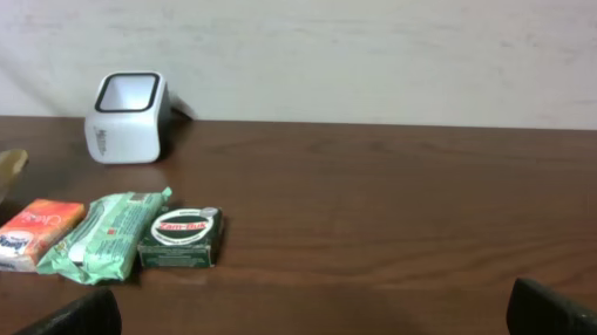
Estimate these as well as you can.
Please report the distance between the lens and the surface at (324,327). From the viewpoint of this photo, the surface at (324,327) is 277 millimetres away.
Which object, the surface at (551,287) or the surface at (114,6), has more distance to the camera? Of the surface at (551,287) and the surface at (114,6), the camera is farther from the surface at (114,6).
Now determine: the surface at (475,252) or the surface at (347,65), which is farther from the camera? In terms of distance to the camera, between the surface at (475,252) and the surface at (347,65) the larger belongs to the surface at (347,65).
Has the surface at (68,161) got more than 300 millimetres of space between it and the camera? Yes
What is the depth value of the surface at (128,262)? The surface at (128,262) lies at roughly 301 millimetres from the camera.
